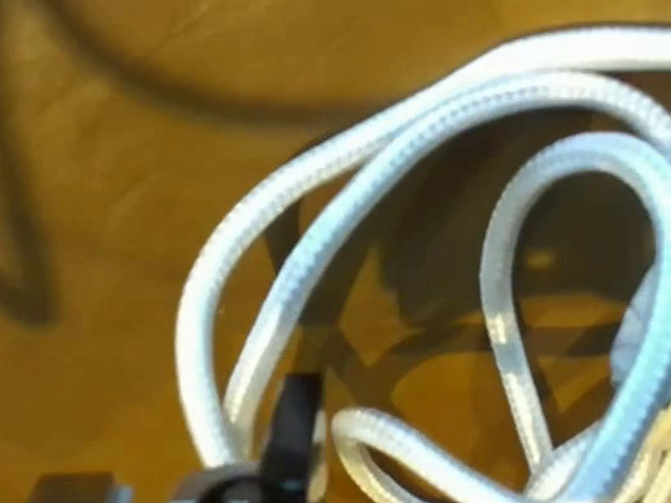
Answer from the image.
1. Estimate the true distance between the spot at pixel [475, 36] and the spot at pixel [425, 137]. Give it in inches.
0.7
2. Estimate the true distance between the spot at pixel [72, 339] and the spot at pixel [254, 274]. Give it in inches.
1.8
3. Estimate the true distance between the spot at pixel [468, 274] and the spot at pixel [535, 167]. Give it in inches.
1.0
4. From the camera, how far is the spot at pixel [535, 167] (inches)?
6.5
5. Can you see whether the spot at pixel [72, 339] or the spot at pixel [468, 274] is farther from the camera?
spot at pixel [72, 339]
